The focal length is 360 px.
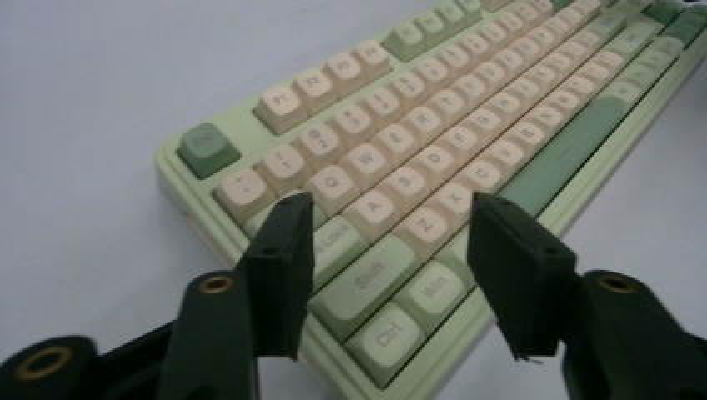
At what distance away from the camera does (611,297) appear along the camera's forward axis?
0.06 m

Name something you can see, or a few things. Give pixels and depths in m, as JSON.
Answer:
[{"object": "keyboard", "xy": [434, 157], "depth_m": 0.158}]

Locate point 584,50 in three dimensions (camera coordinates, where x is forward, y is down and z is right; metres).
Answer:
(0.215, -0.090, 0.138)

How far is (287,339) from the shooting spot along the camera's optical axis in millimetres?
74

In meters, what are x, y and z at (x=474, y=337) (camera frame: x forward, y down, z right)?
(0.126, 0.048, 0.042)

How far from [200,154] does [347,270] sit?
0.240 feet

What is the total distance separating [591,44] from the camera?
219 millimetres

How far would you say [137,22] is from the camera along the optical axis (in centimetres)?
25.1

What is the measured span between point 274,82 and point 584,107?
0.18m

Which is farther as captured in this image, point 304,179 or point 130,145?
point 130,145

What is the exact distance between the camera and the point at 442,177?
0.509 ft

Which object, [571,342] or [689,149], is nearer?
[571,342]

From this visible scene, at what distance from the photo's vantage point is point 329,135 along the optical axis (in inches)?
6.12

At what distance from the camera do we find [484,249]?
0.09 metres

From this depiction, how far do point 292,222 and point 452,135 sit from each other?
10.9 cm

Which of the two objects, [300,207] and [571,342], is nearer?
[571,342]

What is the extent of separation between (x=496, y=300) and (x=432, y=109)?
0.12 meters

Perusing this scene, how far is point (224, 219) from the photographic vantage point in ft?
0.45
